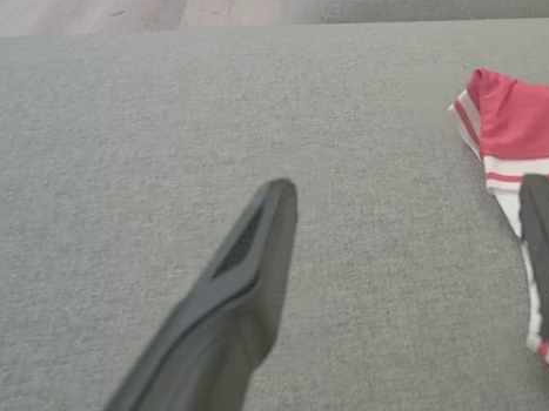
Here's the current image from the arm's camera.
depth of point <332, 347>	0.213m
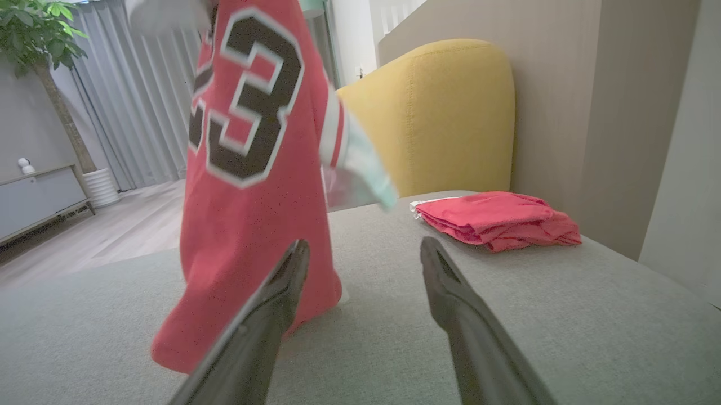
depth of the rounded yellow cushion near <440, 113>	0.640m
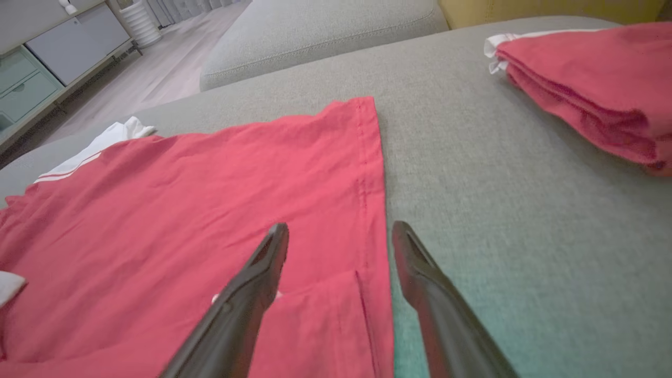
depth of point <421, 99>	0.219m
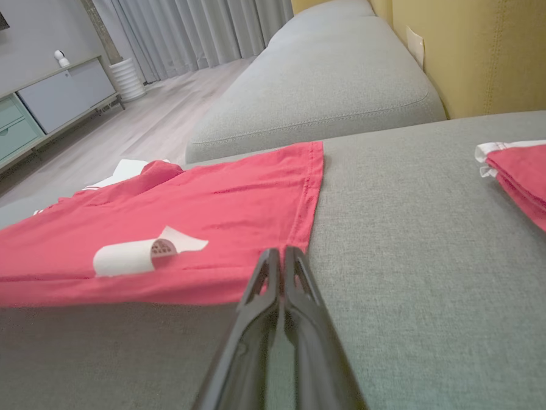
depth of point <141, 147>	1.914m
